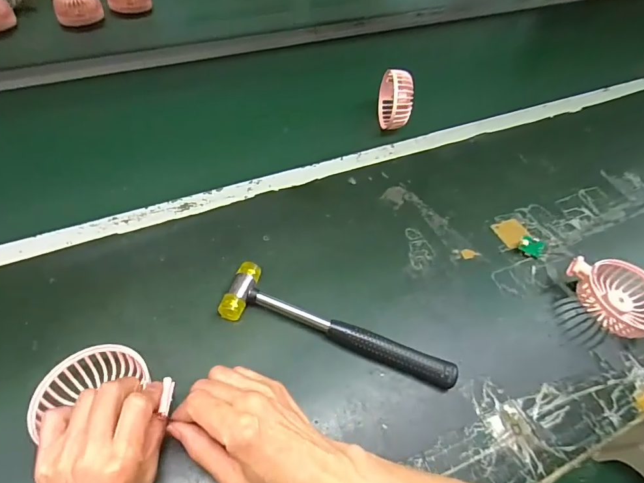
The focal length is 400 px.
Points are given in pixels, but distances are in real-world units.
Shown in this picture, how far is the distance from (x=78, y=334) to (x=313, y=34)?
0.763 metres

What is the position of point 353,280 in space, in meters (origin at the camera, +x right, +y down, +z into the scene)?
(0.033, 0.045, 0.458)

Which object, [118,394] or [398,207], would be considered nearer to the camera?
[118,394]

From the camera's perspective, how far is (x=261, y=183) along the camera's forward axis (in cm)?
53.8

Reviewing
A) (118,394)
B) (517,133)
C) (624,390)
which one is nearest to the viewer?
(118,394)

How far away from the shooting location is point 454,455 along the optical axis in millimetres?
371

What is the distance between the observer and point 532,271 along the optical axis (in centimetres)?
51.8

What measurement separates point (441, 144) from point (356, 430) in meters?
0.439

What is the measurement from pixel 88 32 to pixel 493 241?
2.744 ft

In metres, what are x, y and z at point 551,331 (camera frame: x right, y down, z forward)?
(0.255, 0.102, 0.478)

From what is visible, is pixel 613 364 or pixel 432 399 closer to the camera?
pixel 432 399

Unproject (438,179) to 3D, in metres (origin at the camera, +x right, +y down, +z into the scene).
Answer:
(0.159, -0.086, 0.583)

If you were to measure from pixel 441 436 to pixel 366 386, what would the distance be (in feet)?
0.259

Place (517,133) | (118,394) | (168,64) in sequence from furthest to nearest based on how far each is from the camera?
(168,64)
(517,133)
(118,394)

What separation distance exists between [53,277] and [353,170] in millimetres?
391

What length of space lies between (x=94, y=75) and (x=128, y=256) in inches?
19.13

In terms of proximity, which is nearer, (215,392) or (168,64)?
(215,392)

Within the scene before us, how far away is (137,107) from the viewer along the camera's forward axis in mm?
752

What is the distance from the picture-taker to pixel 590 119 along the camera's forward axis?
0.719m

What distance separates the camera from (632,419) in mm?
426

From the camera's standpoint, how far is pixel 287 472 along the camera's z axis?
26.2cm

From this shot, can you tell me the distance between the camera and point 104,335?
0.365 meters

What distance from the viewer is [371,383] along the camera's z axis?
1.283 ft
